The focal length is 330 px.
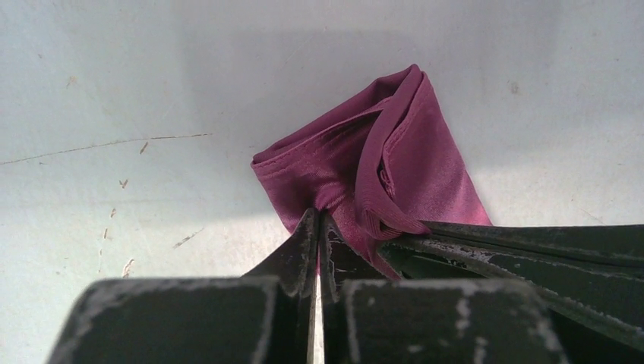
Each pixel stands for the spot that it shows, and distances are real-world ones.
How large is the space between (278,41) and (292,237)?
0.086 metres

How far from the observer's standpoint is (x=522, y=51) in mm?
158

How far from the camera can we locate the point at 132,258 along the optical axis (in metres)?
0.158

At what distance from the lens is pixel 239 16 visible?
13.7 cm

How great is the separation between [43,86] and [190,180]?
6.9 cm

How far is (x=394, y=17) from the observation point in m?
0.145

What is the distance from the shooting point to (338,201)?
149 mm

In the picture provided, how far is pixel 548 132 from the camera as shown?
0.560ft

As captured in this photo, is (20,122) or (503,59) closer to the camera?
(20,122)

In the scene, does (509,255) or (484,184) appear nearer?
(509,255)

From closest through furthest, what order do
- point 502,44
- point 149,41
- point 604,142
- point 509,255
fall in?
point 509,255 → point 149,41 → point 502,44 → point 604,142

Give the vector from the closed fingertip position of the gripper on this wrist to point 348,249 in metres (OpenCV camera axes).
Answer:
(0.009, 0.002, -0.049)

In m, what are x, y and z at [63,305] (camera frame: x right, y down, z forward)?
(-0.128, 0.060, 0.159)

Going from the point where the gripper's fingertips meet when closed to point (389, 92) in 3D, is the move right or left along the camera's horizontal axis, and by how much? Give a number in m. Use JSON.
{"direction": "right", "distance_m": 0.032}

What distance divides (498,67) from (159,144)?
16.4cm

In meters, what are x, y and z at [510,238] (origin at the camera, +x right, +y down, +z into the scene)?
(0.053, 0.016, 0.092)

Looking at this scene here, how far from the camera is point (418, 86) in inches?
5.81

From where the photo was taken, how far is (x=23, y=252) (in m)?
0.150

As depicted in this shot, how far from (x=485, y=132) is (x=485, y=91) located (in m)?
0.020

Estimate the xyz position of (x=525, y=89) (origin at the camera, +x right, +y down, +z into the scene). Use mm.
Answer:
(102, -47, 163)

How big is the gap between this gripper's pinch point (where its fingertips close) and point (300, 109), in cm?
5.3

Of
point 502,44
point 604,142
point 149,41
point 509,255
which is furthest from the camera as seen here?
point 604,142

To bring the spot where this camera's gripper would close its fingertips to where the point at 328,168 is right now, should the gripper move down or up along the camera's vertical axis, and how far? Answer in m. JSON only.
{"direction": "up", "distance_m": 0.024}

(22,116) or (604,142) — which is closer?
(22,116)

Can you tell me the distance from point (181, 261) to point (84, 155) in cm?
6.5

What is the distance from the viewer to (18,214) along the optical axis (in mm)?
145
